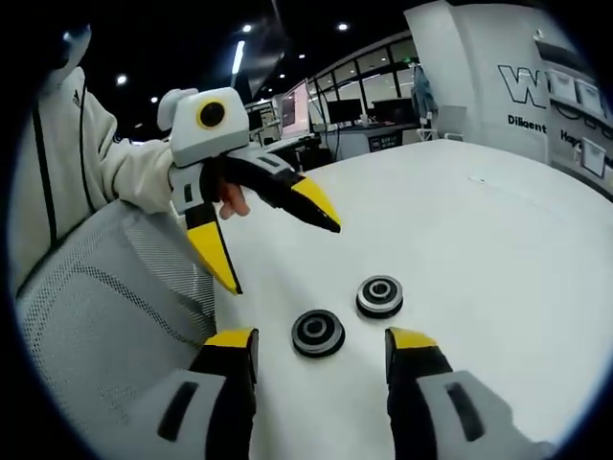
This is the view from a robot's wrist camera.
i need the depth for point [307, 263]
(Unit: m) approximately 0.26 m
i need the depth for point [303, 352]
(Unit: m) approximately 0.14 m
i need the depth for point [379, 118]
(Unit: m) approximately 2.44 m
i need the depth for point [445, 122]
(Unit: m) approximately 1.71 m
